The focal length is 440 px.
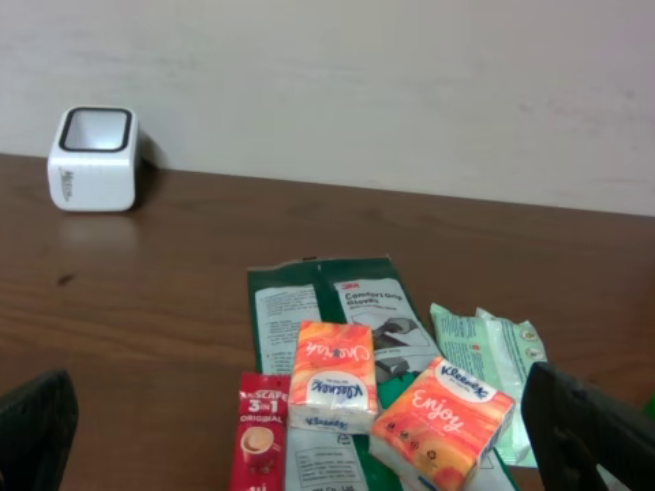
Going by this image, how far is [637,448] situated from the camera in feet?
0.223

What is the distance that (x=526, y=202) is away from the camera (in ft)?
2.132

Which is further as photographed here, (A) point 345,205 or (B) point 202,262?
(A) point 345,205

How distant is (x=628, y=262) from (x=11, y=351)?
24.51 inches

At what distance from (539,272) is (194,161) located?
449mm

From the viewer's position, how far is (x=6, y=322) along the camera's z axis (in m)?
0.317

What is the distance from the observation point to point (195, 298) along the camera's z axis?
37.5 centimetres

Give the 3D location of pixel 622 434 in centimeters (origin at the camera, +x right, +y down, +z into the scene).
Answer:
(4.5, 2.9, 7.1)

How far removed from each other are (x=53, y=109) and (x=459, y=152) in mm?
544

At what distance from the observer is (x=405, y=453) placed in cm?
23.6

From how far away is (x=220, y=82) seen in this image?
54.9 centimetres

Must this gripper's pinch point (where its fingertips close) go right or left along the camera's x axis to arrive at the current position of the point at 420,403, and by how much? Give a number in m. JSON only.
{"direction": "right", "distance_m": 0.061}

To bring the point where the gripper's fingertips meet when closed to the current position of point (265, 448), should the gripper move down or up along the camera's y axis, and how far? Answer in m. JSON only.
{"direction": "down", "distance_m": 0.080}

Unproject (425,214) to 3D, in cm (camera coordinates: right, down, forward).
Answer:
(12.4, -3.9, 58.0)

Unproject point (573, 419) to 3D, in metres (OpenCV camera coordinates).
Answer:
(0.044, 0.031, 0.082)

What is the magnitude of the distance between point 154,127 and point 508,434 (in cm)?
52.7

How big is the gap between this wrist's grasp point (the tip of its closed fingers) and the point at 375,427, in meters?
0.171

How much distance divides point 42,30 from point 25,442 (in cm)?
60.3

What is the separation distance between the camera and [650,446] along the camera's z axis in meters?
0.066

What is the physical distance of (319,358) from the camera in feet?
0.924

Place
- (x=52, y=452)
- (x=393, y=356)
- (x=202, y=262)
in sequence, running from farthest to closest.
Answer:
(x=202, y=262), (x=393, y=356), (x=52, y=452)

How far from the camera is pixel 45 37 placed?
20.19 inches

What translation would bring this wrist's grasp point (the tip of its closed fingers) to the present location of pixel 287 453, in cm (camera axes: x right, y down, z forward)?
(-1.5, 8.4, 15.5)

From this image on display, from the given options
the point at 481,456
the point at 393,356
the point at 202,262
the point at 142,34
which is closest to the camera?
the point at 481,456

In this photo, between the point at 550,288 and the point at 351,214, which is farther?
the point at 351,214

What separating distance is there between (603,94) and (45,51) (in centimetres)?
69.9

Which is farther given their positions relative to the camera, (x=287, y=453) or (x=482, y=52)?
(x=482, y=52)
